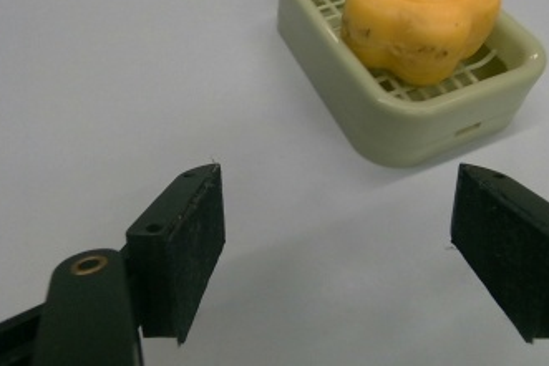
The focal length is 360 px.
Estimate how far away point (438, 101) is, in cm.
13.4
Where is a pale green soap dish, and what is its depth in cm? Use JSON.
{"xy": [403, 121], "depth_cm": 13.4}
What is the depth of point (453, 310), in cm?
12.3
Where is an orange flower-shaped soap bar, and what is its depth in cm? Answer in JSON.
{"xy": [420, 12], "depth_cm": 13.3}
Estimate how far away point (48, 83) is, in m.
0.179
